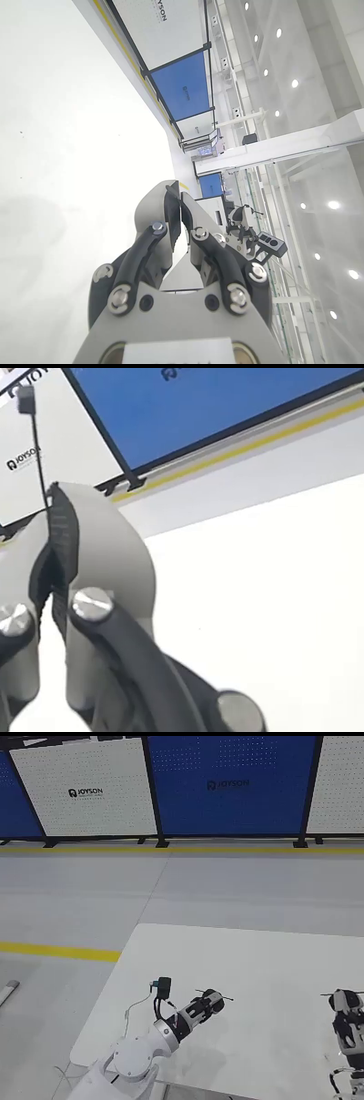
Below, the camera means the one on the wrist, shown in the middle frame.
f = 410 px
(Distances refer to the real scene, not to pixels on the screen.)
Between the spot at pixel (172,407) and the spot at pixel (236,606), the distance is 2.26 metres.
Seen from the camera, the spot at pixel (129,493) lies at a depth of 2.76 metres.
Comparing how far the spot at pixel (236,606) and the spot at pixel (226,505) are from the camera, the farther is the spot at pixel (226,505).
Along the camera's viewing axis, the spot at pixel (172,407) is 2.48 metres out.
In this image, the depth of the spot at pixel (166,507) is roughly 2.34 metres.
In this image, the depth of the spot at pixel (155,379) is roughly 2.38 metres.
